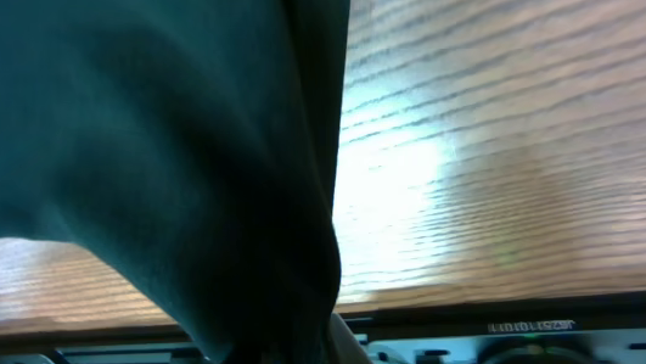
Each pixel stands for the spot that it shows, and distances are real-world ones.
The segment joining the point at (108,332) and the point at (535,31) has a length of 15.6 inches.
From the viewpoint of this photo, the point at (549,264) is 9.4 inches away.
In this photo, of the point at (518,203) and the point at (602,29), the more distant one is the point at (518,203).
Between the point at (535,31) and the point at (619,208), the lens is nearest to the point at (535,31).
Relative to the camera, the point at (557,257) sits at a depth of 9.3 inches.
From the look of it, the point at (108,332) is 13.8 inches from the camera.
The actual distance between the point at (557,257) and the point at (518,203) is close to 1.8 inches.
